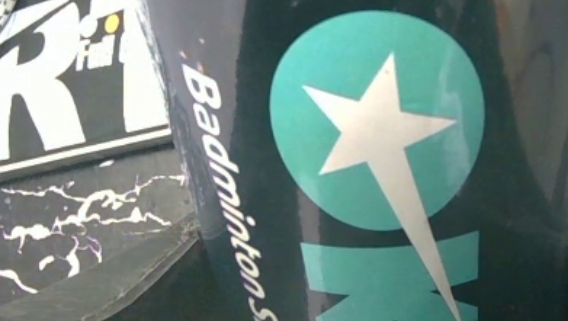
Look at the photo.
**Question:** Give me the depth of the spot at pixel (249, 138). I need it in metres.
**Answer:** 0.081m

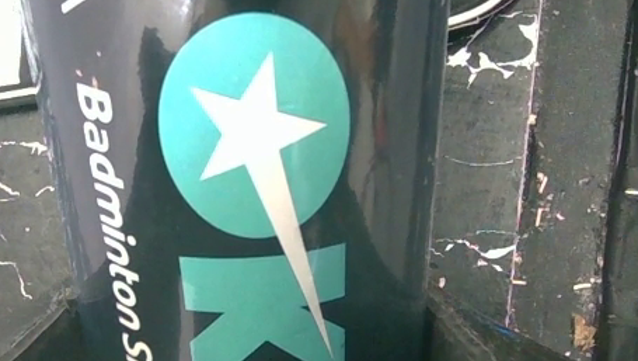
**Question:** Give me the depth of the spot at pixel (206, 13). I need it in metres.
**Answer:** 0.069m

